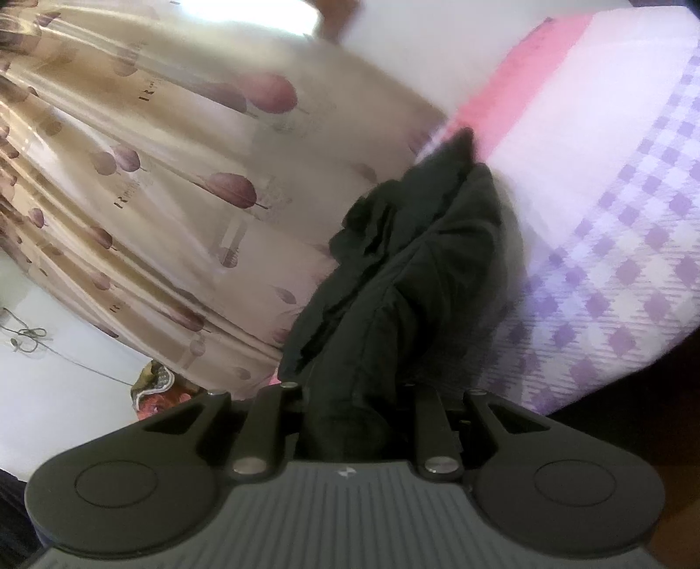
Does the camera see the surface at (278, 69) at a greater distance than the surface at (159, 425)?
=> Yep.
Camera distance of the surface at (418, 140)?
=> Around 64.9 cm.
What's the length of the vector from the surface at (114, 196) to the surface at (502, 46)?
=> Around 118.9 cm.
